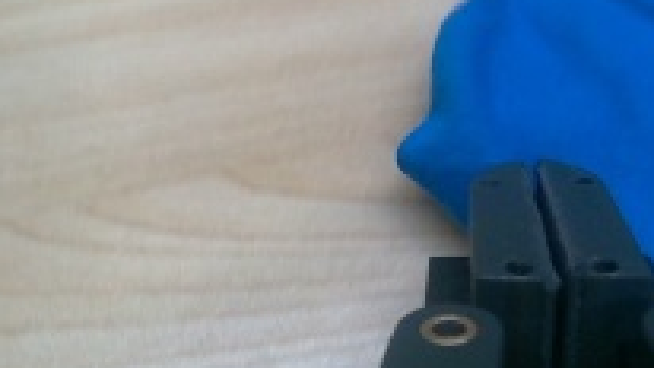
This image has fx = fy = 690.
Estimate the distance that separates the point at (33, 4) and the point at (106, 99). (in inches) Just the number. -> 1.1
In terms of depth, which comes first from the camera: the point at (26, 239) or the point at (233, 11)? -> point at (26, 239)
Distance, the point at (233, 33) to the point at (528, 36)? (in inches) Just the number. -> 2.3
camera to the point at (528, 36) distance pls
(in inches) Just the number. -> 5.2
